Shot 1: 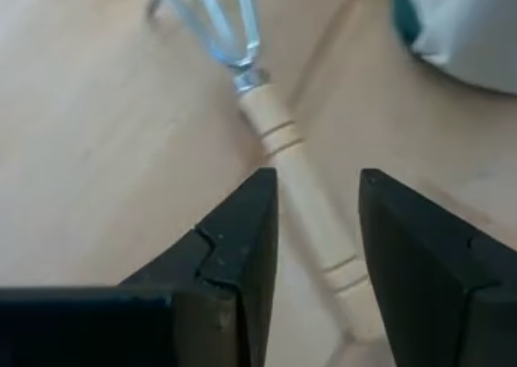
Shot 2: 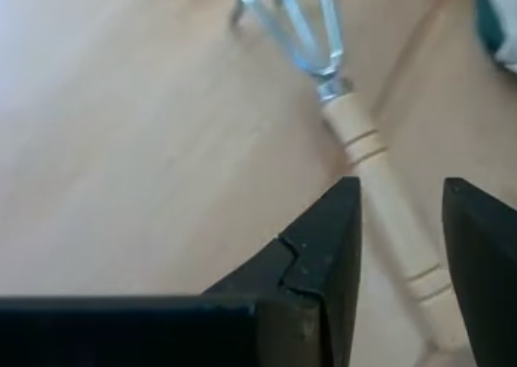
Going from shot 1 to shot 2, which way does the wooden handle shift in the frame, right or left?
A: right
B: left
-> A
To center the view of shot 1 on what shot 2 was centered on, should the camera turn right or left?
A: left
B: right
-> A
